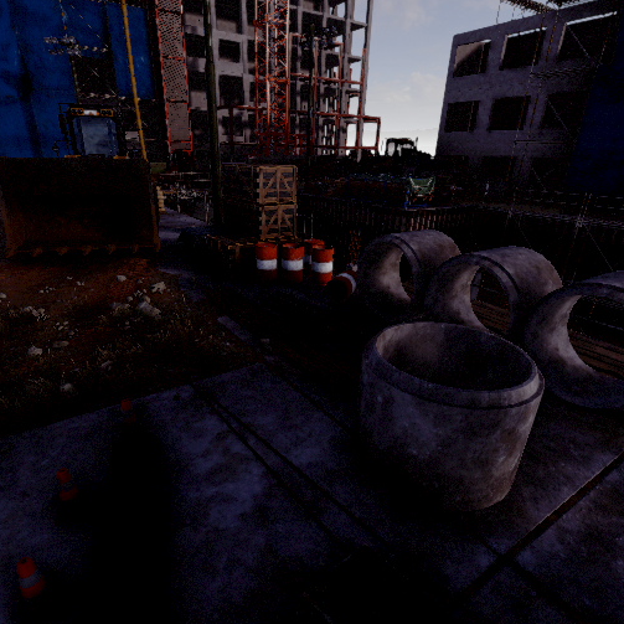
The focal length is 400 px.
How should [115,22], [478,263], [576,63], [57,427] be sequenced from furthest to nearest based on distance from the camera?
1. [115,22]
2. [576,63]
3. [478,263]
4. [57,427]

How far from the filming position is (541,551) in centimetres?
340

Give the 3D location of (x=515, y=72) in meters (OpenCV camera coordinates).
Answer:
(14.57, -17.15, 30.62)

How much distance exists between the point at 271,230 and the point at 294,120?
5234 cm

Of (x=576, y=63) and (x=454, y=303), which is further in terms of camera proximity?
(x=576, y=63)

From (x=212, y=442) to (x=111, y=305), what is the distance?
5282 mm

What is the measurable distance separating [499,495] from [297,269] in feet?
23.9

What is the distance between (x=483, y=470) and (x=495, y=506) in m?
0.56

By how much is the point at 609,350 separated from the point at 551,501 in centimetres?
495

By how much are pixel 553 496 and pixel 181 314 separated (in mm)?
6340

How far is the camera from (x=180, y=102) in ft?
155

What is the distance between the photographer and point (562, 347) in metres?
6.30

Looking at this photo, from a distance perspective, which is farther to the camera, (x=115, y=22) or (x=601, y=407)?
(x=115, y=22)

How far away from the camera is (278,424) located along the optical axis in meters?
4.82

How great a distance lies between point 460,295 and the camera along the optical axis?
7577 millimetres

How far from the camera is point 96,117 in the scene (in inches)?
537

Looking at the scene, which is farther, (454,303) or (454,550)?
(454,303)

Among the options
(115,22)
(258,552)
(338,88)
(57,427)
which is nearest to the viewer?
(258,552)

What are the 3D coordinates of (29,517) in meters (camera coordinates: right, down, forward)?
(-2.58, 1.88, 3.37)

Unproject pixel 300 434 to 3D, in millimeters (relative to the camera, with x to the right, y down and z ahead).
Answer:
(-145, 1482, 4668)

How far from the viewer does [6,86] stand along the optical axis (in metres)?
36.2

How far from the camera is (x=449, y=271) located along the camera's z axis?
270 inches

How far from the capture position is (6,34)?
35.4m
